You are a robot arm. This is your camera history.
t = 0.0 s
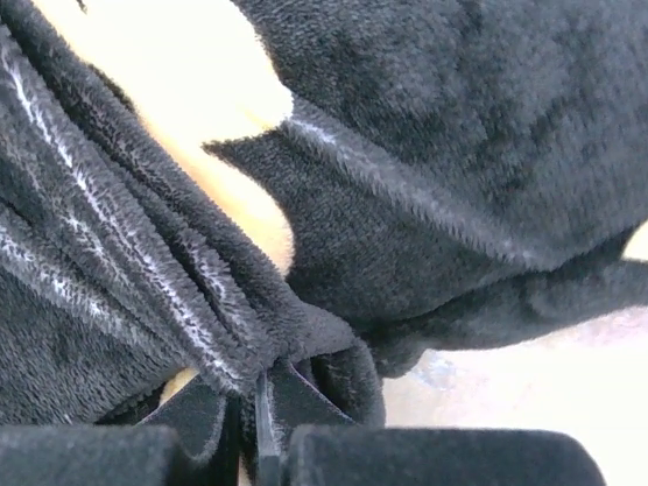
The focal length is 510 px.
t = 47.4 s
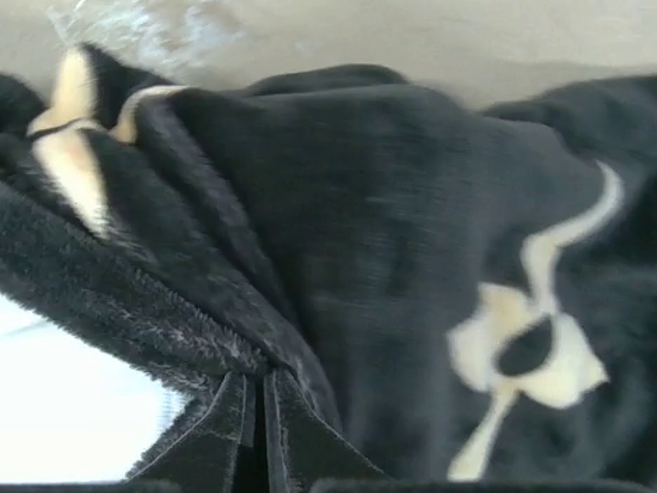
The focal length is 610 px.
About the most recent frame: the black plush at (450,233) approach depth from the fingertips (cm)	8.0
